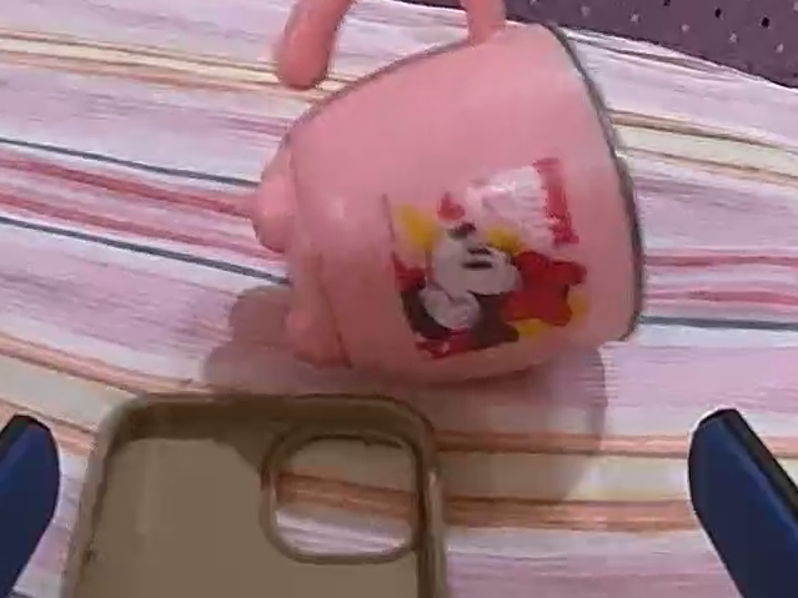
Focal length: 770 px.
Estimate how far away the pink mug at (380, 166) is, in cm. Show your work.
Actual span ≈ 7.5 cm
Endpoints: (253, 204), (601, 102)
Apparent span = sqrt((601 - 253)^2 + (204 - 102)^2) = 363 px
Distance from the camera = focal length * actual span / apparent span = 770 * 7.5 / 363 = 15.9 cm
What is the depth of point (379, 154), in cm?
15.2
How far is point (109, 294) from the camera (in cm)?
19.9
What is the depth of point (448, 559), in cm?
14.6
